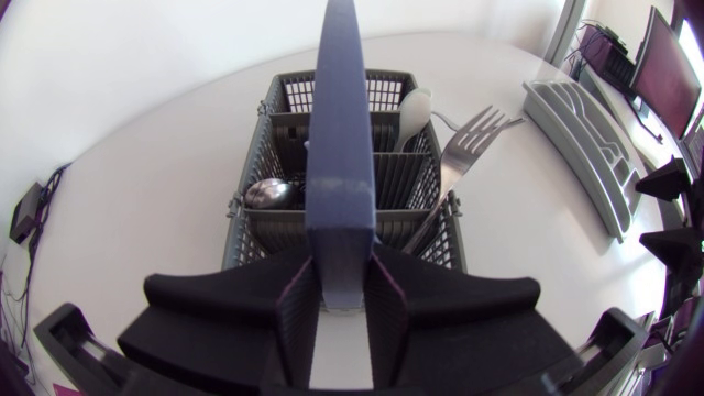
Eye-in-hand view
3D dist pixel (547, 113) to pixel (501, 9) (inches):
23.1
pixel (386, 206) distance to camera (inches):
9.0
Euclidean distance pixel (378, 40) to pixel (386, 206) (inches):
19.0
